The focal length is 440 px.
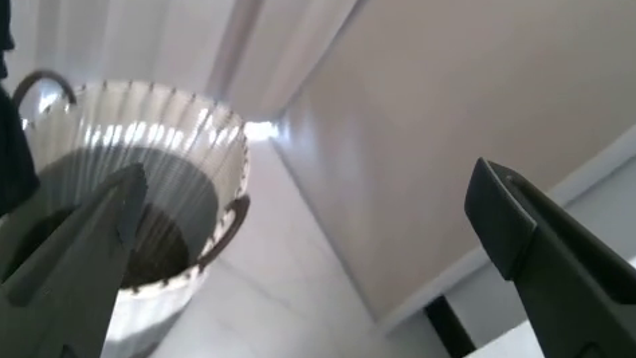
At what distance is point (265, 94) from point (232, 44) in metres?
0.240

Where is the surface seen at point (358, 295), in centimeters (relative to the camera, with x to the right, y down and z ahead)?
(11.1, 32.4, 121.9)

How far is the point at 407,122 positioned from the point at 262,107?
54.3 centimetres

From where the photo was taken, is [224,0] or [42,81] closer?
[42,81]

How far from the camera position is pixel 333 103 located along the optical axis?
4.380 ft

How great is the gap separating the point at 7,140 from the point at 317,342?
0.800 m

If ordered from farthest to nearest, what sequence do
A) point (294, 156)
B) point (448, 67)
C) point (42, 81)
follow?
1. point (294, 156)
2. point (448, 67)
3. point (42, 81)

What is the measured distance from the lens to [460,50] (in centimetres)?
105.7

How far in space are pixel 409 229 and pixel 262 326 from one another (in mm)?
436

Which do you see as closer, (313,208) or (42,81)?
(42,81)

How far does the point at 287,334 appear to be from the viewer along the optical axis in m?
1.024

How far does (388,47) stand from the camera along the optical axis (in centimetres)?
120.8

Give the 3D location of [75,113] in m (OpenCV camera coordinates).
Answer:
(-0.397, -0.108, 0.678)

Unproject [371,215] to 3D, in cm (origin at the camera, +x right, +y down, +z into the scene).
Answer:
(14.3, 9.9, 121.1)

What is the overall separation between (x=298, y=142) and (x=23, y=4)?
2.736 feet

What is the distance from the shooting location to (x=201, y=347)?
893 millimetres

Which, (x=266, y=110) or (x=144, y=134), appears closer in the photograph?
(x=144, y=134)

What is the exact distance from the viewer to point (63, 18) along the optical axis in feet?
3.192

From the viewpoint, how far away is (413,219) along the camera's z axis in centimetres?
111.9

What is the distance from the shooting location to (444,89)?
108.3cm

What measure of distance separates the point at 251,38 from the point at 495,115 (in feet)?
2.258

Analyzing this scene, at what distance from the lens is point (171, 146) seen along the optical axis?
0.830m

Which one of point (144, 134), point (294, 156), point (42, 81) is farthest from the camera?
point (294, 156)
